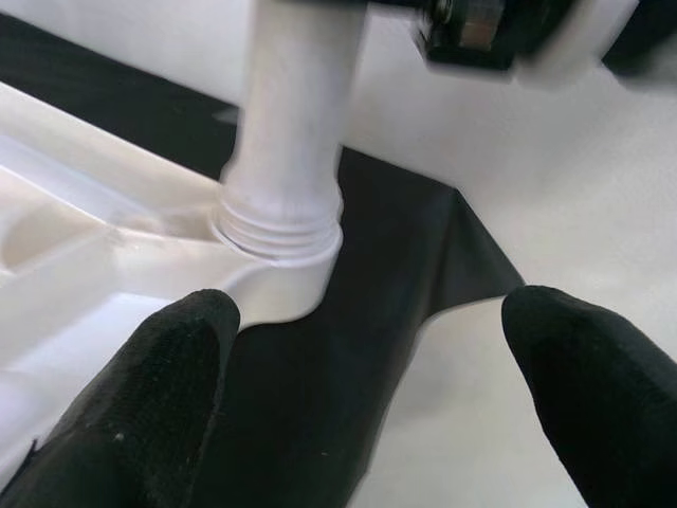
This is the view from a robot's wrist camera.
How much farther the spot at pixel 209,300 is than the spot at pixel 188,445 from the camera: 2.1 cm.
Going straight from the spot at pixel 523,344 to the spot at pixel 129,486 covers 7.5 cm.
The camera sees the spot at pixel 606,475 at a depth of 6.7 cm.
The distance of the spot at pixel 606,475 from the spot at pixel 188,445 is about 6.6 cm.
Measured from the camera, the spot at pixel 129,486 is 5.6 cm away.
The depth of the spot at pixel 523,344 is 9.1 cm.
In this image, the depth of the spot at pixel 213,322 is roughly 8.4 cm.
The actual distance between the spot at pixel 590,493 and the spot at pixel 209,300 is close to 7.7 cm.
